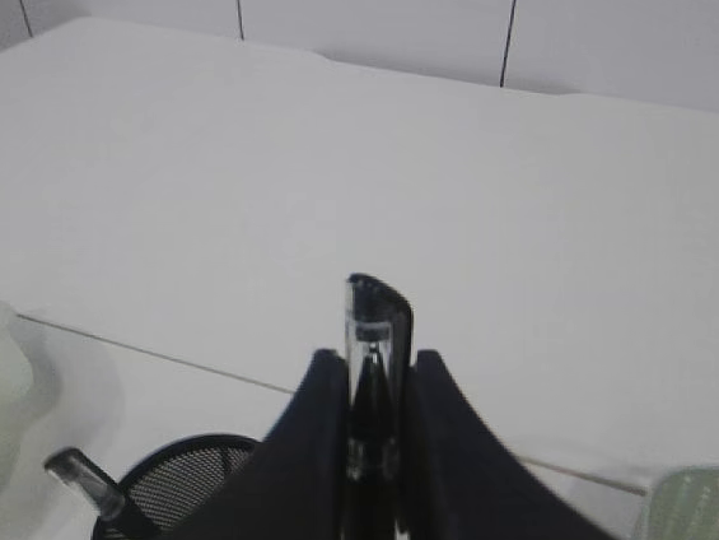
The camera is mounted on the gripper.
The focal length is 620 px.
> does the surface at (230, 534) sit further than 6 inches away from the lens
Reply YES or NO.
NO
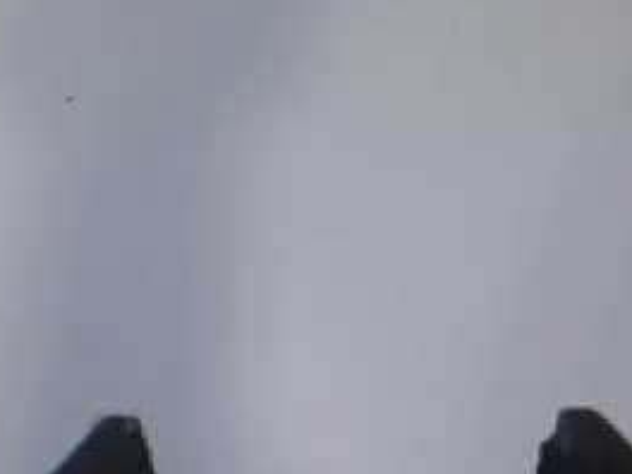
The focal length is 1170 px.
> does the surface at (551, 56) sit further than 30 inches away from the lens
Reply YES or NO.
NO
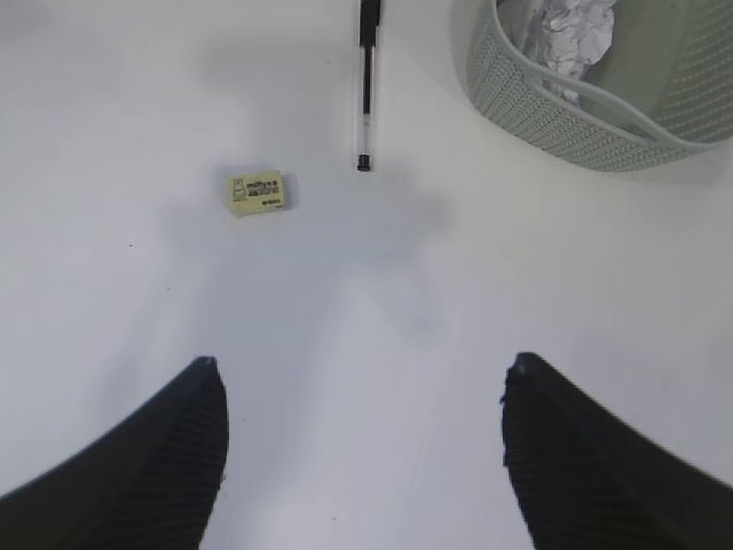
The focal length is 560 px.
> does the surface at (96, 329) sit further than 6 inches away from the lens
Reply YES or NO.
YES
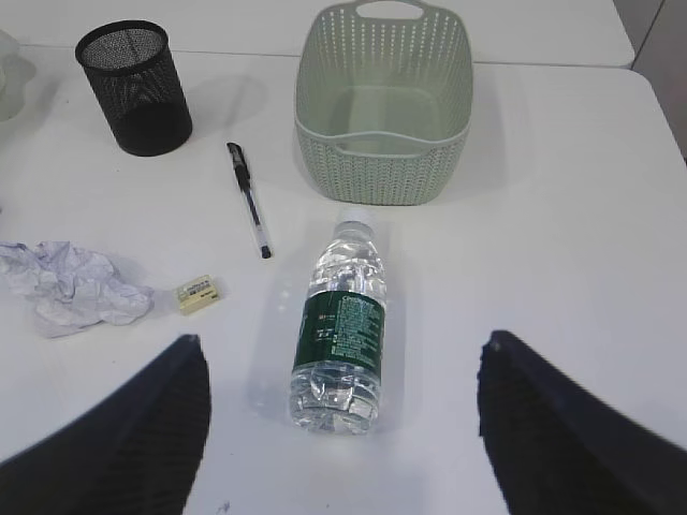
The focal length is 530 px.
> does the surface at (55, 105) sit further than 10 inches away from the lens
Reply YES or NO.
YES
